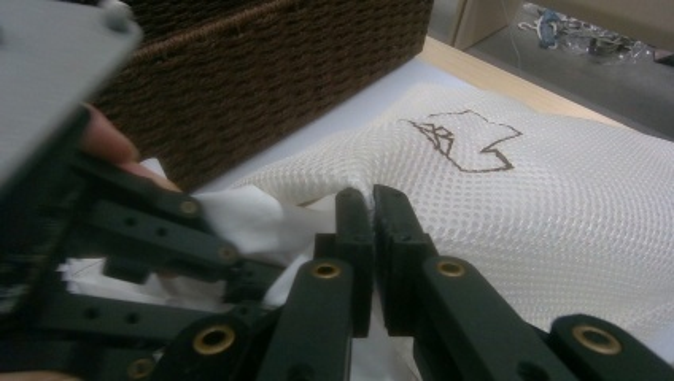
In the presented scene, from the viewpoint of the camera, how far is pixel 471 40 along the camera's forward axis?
69.52 inches

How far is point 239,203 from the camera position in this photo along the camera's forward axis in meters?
0.13

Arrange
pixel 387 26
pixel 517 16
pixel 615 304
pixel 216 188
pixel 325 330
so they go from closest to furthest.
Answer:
pixel 325 330, pixel 615 304, pixel 216 188, pixel 387 26, pixel 517 16

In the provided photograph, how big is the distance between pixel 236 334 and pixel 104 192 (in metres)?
0.09

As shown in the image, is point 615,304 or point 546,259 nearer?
point 546,259

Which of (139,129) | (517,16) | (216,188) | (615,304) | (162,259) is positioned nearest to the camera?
(162,259)

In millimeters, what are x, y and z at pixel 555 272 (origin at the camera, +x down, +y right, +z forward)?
(35, 93, 145)

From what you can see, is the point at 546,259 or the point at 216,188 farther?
the point at 216,188

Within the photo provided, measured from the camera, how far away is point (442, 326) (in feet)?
0.20

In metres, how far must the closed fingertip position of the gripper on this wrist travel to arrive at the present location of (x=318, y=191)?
0.03

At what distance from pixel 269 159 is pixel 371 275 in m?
0.25

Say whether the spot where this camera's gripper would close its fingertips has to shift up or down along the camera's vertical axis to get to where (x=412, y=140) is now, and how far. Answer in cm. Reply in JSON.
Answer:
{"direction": "up", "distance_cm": 3.1}

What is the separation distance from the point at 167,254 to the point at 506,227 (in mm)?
117

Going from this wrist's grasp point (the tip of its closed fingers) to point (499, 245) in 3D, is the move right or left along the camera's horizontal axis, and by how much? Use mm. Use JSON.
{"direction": "right", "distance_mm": 53}

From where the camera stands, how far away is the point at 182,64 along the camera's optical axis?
0.726ft

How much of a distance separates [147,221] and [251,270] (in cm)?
4.2

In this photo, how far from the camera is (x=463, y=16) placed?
1578 mm

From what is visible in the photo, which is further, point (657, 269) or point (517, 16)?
point (517, 16)

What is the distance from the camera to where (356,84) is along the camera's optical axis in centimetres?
37.3

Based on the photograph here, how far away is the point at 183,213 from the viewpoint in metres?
0.12

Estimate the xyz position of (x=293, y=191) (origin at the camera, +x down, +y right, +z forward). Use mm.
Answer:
(0, -18, 145)

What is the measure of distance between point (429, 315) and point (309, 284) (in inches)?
0.96

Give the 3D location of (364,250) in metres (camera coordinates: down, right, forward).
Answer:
(0.014, 0.006, 0.079)

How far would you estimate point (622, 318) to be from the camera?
17.7 cm

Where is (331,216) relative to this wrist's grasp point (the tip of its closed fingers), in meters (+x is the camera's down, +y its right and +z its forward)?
(0.004, -0.011, 0.020)

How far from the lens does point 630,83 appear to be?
168.6 centimetres

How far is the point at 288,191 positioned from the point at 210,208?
3.2cm
